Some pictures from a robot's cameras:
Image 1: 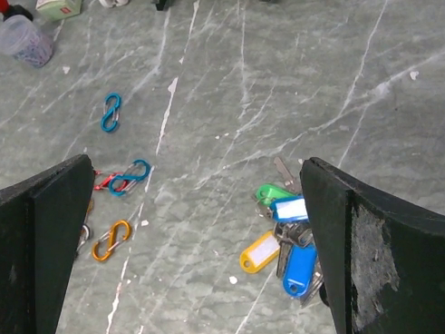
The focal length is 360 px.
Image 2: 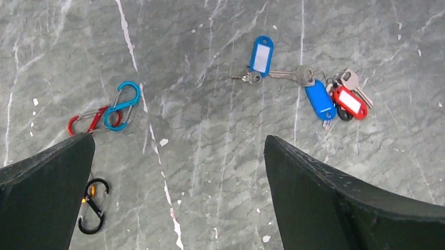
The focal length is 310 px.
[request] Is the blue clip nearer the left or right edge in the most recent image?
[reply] Left.
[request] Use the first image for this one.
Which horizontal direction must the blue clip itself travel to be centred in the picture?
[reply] Right.
